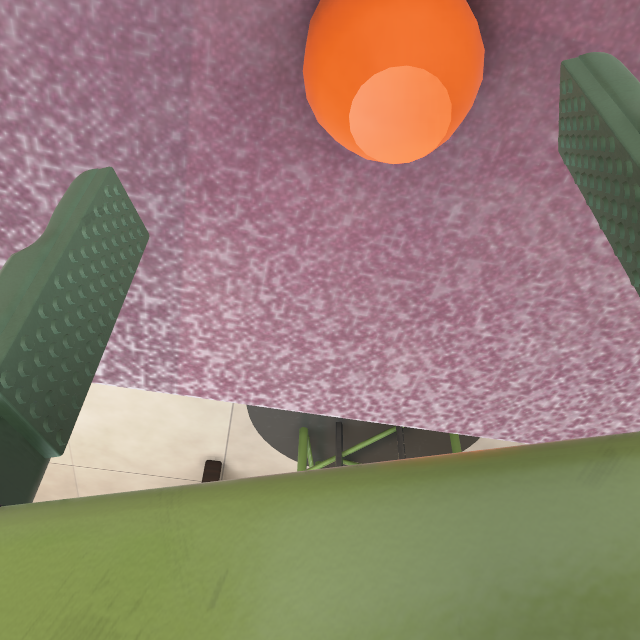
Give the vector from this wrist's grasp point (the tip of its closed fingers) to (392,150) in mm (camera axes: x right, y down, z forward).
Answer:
(18, -9, 25)

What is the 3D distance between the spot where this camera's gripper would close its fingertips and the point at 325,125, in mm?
48

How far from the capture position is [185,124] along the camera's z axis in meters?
0.22

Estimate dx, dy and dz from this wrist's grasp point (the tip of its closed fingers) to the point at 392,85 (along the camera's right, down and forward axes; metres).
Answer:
(0.016, -0.023, 0.013)

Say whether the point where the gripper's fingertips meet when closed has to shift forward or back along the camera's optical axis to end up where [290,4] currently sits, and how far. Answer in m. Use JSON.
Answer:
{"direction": "forward", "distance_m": 0.046}

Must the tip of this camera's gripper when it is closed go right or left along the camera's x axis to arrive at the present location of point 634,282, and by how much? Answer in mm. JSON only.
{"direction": "right", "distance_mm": 51}

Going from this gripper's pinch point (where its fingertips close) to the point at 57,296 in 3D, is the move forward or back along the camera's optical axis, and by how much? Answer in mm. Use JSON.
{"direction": "back", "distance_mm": 27}

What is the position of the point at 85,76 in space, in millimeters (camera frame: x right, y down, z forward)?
(-82, -85, 204)

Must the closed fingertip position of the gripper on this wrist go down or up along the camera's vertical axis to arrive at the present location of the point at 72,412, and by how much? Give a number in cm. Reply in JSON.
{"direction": "down", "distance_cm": 5.7}

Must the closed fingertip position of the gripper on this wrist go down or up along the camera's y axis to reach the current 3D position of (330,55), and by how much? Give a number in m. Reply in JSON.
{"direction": "up", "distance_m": 0.036}

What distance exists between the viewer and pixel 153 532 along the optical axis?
5.1 cm

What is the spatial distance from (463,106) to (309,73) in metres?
0.05

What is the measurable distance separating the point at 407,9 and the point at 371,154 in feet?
0.13

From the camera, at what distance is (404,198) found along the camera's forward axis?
0.772 feet

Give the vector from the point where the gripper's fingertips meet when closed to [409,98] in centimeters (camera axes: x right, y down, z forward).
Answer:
(2.1, -2.0, 1.4)

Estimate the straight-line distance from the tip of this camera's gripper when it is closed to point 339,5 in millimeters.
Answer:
56

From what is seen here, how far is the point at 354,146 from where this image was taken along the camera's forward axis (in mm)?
171

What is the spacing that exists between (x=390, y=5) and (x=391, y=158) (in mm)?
40

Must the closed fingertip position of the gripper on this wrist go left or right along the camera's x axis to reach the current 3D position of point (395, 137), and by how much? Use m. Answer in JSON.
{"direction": "right", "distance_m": 0.018}

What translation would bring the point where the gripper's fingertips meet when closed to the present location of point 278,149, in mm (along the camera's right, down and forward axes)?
(-18, -26, 81)
